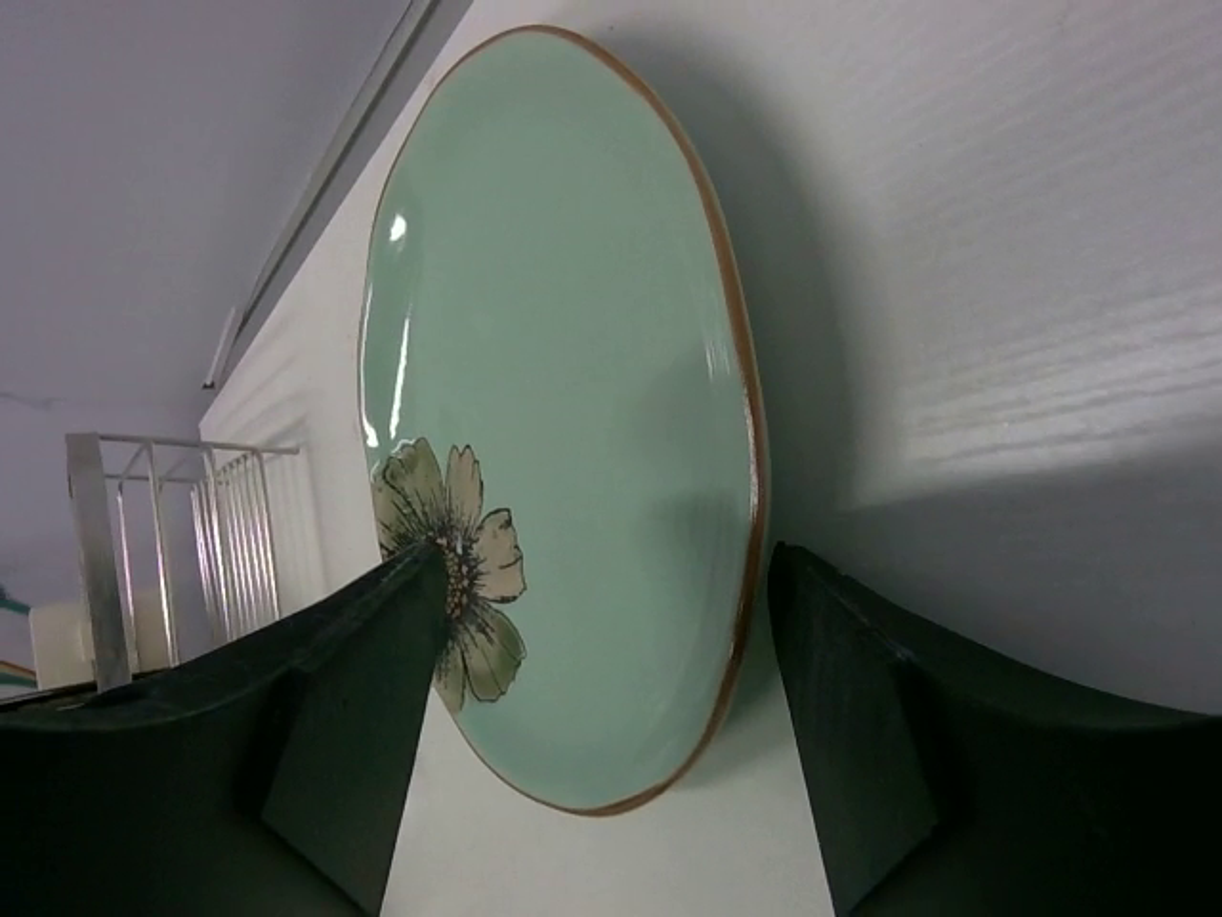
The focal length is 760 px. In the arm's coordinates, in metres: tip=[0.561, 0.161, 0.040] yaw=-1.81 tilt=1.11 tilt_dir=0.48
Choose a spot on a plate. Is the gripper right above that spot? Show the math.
Plate: pixel (573, 383)
Where the gripper would land: (676, 547)
Error right in the image: about -0.042 m
Error up in the image: about 0.035 m
Image right, in the arm's axes = (cos(yaw), sin(yaw)) = (cos(-1.81), sin(-1.81)) = (-0.237, -0.972)
Image up, in the arm's axes = (-sin(yaw), cos(yaw)) = (0.972, -0.237)
Move = error right * image right + error up * image up = -0.042 * (-0.237, -0.972) + 0.035 * (0.972, -0.237) = (0.044, 0.033) m
Goal = tip + move = (0.561, 0.161) + (0.044, 0.033) = (0.605, 0.194) m
Distance to move = sqrt(0.044^2 + 0.033^2) = 0.055 m
Lined up (within 0.02 m)? 0.055 >= 0.02, so no
